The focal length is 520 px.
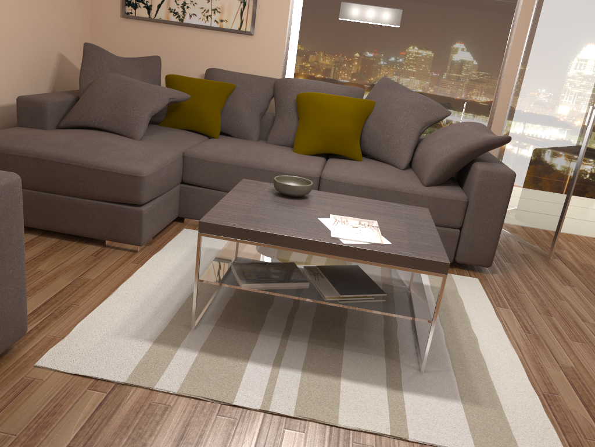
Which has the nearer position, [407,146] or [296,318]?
[296,318]

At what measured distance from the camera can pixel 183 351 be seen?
7.51 ft

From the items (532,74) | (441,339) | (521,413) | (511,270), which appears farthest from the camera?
(532,74)

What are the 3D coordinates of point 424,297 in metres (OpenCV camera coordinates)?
(0.62, 0.36, 2.52)

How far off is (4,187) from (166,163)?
1.56 metres

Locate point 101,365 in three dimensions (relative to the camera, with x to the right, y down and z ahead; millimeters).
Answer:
(-803, 584, 2117)

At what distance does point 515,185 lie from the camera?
457cm

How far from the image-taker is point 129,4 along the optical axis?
4.80 metres

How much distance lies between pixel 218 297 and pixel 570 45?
336cm

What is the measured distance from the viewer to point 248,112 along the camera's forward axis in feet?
14.4

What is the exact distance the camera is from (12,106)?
13.2 ft

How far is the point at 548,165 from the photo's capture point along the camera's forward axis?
13.8ft

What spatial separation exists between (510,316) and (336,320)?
112cm

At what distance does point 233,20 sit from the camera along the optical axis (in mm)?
4722

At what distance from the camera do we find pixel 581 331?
3011 mm

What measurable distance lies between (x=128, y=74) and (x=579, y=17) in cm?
356

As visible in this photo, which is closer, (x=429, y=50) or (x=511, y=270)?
(x=511, y=270)

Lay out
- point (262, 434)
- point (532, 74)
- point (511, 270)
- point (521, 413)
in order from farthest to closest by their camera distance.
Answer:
point (532, 74) > point (511, 270) > point (521, 413) > point (262, 434)

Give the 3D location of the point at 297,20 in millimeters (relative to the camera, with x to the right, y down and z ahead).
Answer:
(3, -1852, 4699)

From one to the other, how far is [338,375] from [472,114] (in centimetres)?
332

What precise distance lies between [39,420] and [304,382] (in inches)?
39.6

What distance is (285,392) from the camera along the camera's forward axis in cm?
210

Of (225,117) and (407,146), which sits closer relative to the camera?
(407,146)
